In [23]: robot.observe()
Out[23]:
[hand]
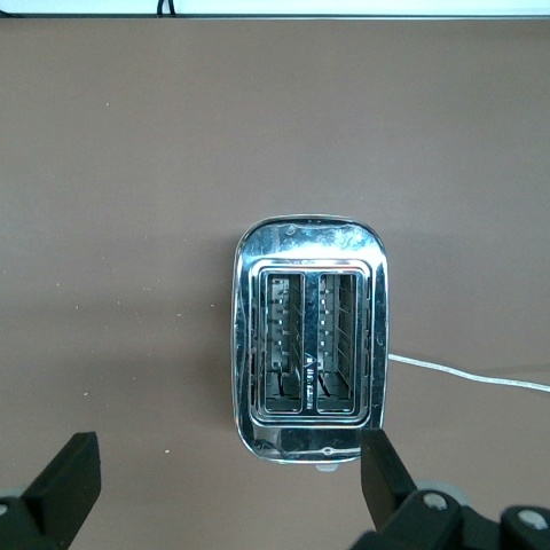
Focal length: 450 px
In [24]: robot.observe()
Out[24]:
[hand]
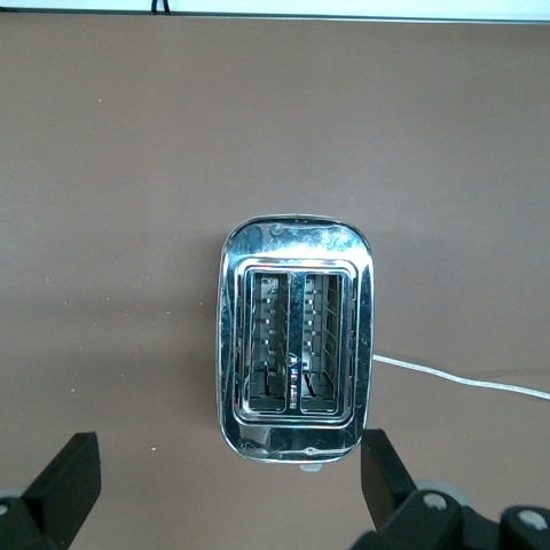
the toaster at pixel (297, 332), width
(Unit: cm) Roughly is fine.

15

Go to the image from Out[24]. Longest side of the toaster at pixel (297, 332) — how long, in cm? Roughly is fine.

25

